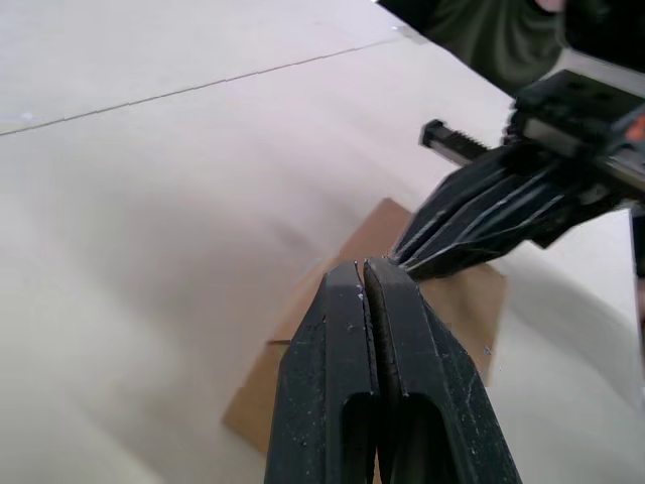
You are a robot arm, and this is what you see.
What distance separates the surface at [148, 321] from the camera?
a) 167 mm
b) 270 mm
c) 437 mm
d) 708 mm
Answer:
a
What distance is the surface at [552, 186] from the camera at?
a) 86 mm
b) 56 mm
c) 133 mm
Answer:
c
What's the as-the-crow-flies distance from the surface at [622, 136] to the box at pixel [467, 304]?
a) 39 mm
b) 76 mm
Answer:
b
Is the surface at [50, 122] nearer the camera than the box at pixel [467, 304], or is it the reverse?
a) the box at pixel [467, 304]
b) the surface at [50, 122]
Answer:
a
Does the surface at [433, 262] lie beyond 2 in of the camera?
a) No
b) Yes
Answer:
b
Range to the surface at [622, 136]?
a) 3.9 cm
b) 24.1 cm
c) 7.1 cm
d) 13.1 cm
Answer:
d
